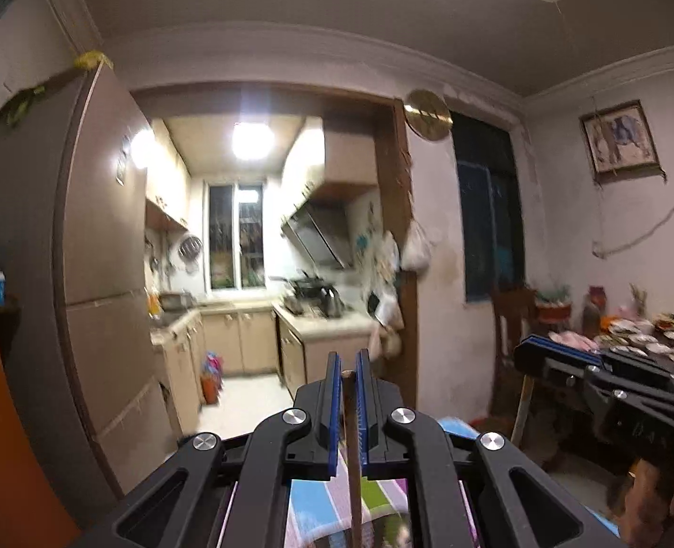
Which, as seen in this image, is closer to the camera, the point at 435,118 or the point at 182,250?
the point at 435,118

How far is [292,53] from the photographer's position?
1.280m

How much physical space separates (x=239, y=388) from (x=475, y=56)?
11.371 feet

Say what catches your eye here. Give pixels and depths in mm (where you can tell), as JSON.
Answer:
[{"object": "dark wooden side table", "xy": [581, 424]}, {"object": "potted plant", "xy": [554, 303], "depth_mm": 1635}]

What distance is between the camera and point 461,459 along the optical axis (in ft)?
0.199

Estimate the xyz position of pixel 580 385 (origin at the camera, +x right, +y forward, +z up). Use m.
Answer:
(0.115, 0.094, -0.052)

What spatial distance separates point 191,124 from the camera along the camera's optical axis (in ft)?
6.285

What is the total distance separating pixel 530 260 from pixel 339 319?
1.594 meters

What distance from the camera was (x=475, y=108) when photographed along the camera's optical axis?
1.732 metres

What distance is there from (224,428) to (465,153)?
2635 millimetres

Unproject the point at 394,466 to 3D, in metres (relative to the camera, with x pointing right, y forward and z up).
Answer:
(0.014, 0.062, -0.049)

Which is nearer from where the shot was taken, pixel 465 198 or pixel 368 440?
pixel 368 440

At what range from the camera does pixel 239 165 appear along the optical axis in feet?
9.911

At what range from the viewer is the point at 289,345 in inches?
82.24

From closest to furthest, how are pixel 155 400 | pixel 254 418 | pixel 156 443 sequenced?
1. pixel 156 443
2. pixel 155 400
3. pixel 254 418

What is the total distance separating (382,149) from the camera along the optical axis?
1673 millimetres

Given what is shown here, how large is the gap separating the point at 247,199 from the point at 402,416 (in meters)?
3.669

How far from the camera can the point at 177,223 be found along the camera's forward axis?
8.371 ft
